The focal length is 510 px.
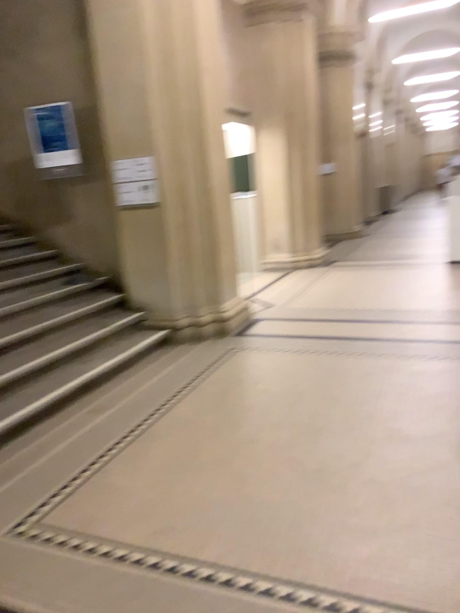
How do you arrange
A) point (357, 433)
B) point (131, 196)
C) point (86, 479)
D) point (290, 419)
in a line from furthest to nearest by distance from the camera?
point (131, 196), point (290, 419), point (357, 433), point (86, 479)

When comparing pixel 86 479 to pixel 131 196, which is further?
pixel 131 196

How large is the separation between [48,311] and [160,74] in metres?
2.42

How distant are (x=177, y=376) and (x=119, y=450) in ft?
3.86

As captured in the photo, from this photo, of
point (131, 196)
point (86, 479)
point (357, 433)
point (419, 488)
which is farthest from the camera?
point (131, 196)

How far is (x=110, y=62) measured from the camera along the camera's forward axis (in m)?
4.68

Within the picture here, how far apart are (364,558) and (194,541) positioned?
0.71m

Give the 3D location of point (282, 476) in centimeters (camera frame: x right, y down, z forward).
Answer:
(27, 88, 259)

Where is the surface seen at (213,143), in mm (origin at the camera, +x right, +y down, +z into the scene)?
(-174, -1580, 4961)

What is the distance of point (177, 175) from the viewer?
488cm

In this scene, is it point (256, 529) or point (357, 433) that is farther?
point (357, 433)

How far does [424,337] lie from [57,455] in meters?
3.26

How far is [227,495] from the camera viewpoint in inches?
97.3

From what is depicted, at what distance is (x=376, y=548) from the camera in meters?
2.04

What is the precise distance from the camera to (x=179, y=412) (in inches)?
137

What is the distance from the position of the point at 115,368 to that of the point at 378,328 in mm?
2516

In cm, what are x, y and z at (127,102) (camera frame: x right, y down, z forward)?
(-96, -186, 466)

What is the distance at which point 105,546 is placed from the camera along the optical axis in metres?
2.19

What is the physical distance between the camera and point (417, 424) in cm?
302

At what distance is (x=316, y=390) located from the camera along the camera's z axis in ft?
12.0

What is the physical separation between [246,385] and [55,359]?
1.58 metres

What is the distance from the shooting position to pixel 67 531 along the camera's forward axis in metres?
2.31

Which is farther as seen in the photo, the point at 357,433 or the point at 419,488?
the point at 357,433
